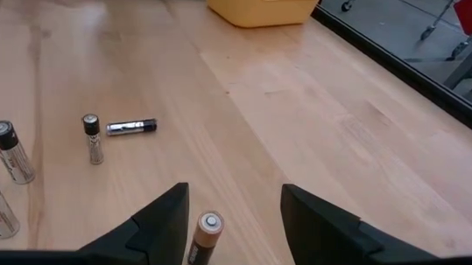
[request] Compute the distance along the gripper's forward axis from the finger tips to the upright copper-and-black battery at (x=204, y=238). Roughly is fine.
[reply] 3 cm
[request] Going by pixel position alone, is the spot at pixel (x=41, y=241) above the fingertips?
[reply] No
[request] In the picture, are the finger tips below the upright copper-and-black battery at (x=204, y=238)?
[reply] No
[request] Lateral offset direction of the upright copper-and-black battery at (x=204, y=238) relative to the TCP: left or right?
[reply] Left
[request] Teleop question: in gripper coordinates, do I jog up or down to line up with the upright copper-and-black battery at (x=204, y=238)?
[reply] Down
